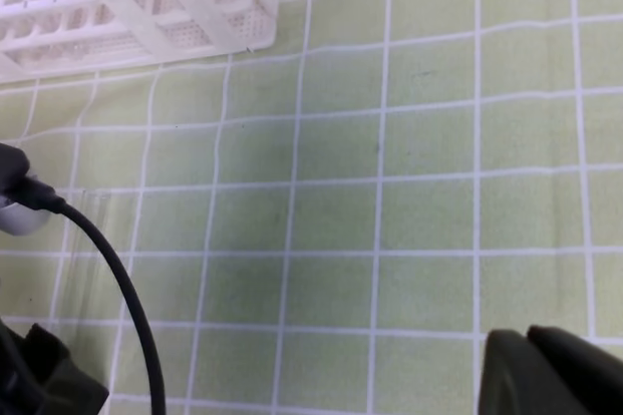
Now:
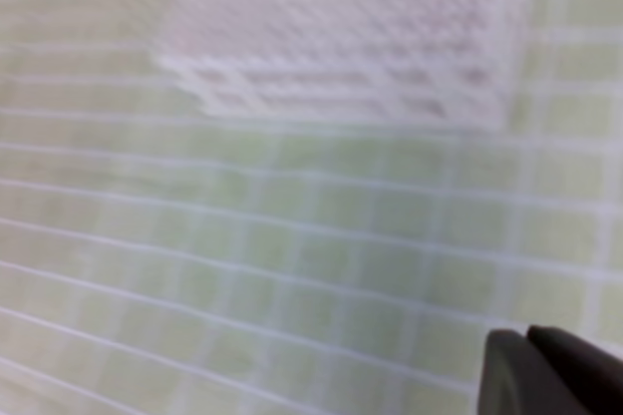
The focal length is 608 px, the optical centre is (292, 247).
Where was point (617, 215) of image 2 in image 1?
[397, 114]
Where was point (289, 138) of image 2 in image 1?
[52, 97]
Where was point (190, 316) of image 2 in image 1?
out of view
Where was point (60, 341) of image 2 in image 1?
out of view
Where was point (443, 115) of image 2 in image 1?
[207, 39]
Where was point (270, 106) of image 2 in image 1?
[20, 64]
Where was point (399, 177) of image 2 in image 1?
[178, 118]
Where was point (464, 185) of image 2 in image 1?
[246, 114]
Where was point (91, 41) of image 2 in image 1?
out of view
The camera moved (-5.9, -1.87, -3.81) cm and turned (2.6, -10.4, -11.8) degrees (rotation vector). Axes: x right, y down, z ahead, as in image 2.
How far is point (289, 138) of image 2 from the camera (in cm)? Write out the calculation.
Match in image 1: (52, 97)
Lens distortion: small
With the camera's turn undone = (52, 97) rotated by (-2.6, 10.4, 11.8) degrees = (204, 100)
Disparity in x = 204 - 289 = -85 px
Pixels from centre = 204 - 292 = -88 px
Depth = (focal length * move right - pixels from centre * move ahead) / disparity = (608 * (-5.9) - (-88) * (-3.81)) / (-85) = (-3587.2 - 335.28) / (-85) = -3922.48 / (-85) = 46.1 cm
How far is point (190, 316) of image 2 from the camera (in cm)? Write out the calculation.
Match in image 1: out of view, so can't triangulate
Depth by eye ≈ 44.6 cm
